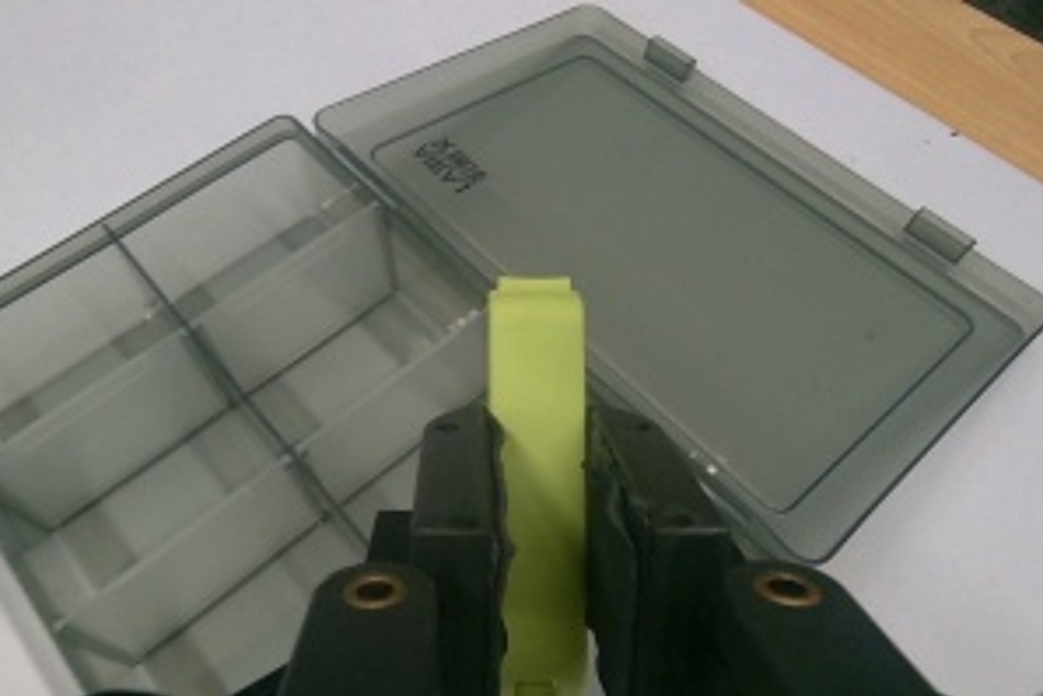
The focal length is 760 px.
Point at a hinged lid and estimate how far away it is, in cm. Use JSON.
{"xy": [810, 323], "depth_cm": 23.8}
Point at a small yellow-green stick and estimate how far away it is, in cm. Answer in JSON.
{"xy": [537, 316], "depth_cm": 8.8}
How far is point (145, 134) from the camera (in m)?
0.29
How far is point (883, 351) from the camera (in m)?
0.23
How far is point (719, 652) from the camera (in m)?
0.07
